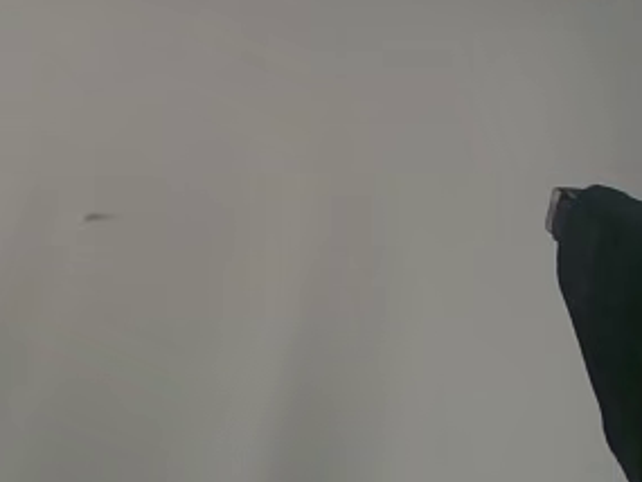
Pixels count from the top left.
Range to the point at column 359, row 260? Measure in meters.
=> About 0.234 meters.
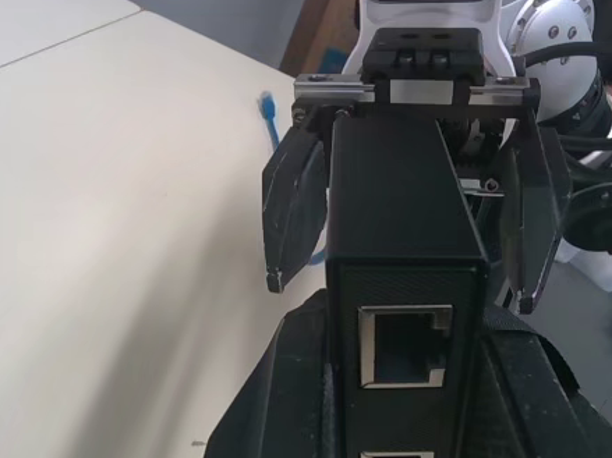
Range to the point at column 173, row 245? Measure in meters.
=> About 0.331 meters.
